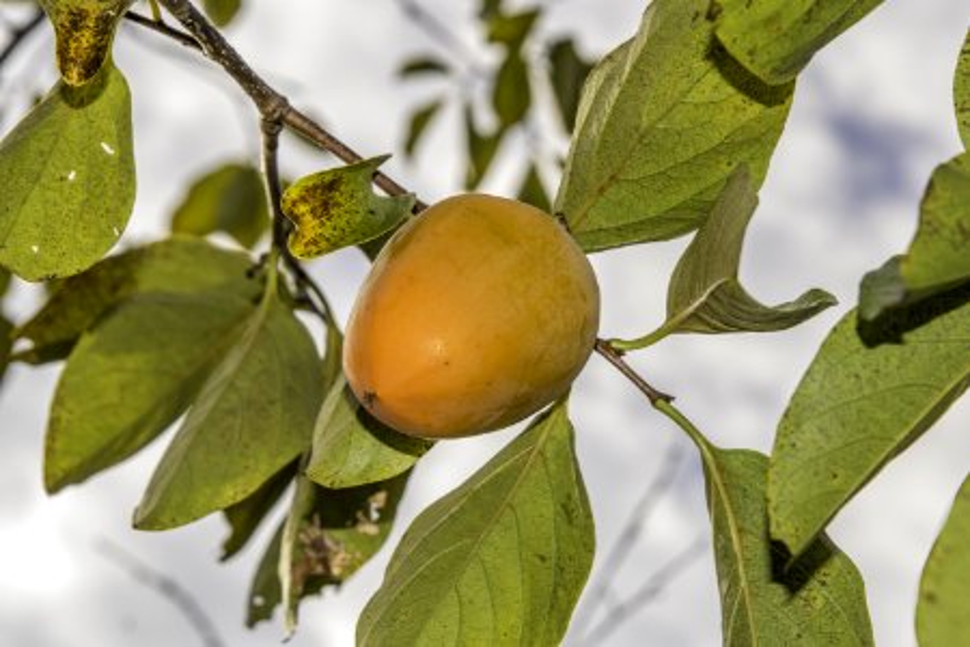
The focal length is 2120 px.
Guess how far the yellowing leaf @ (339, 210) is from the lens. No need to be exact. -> 53 centimeters
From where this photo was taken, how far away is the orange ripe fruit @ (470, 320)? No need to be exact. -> 51 centimeters
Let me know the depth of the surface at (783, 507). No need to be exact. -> 49 centimeters
